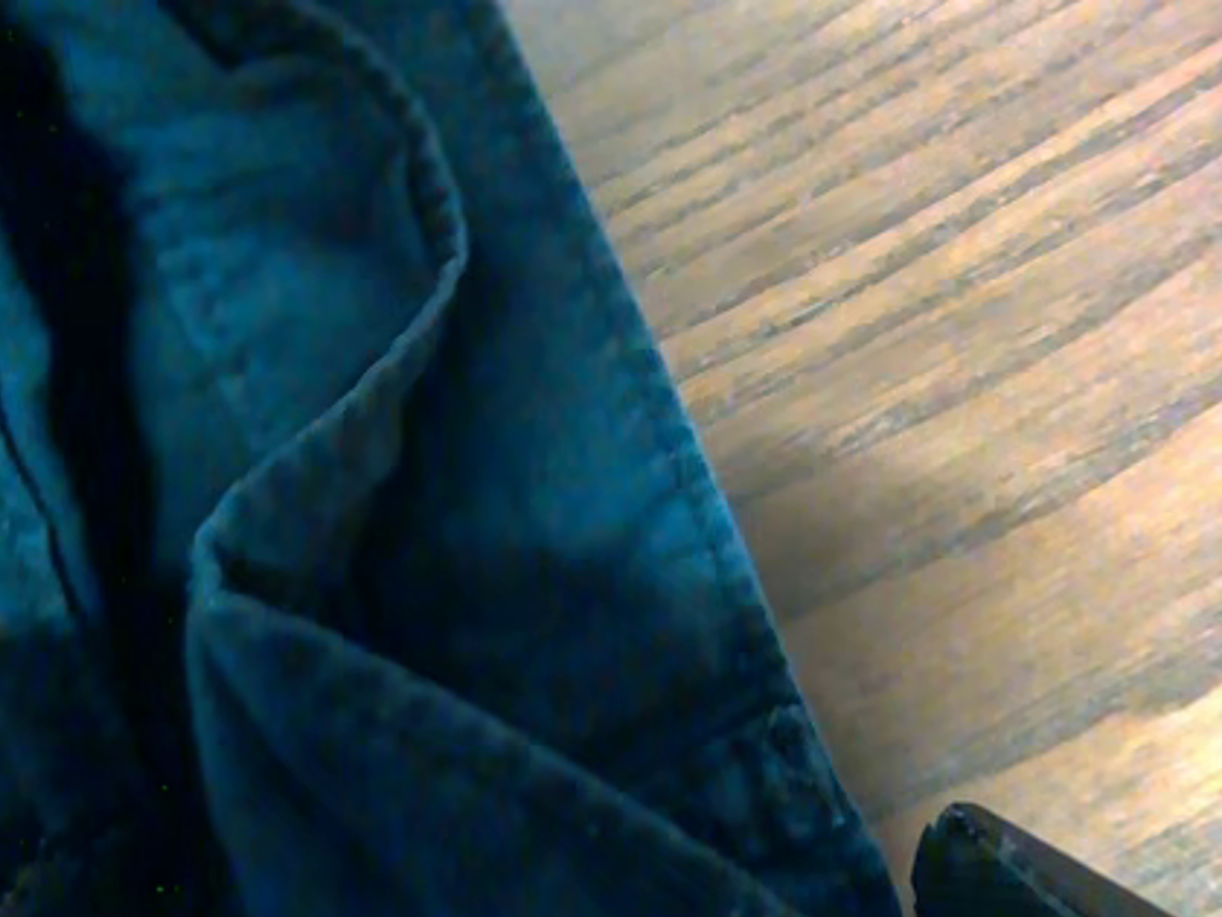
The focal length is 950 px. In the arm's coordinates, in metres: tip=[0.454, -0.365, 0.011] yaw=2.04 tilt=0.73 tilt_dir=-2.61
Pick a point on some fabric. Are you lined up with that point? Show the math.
Fabric: at (158, 493)
Spot straight below the gripper: (535, 850)
Gap right in the image: about -0.044 m
Gap up in the image: about 0.040 m
Image right, in the arm's axes = (cos(yaw), sin(yaw)) = (cos(2.04), sin(2.04)) = (-0.452, 0.892)
Image up, in the arm's axes = (-sin(yaw), cos(yaw)) = (-0.892, -0.452)
Move = gap right * image right + gap up * image up = -0.044 * (-0.452, 0.892) + 0.040 * (-0.892, -0.452) = (-0.016, -0.057) m
Target = tip + move = (0.454, -0.365) + (-0.016, -0.057) = (0.438, -0.422) m
Length of the move = sqrt((-0.016)^2 + (-0.057)^2) = 0.059 m
Lined up (within 0.02 m)? 0.059 >= 0.02, so no
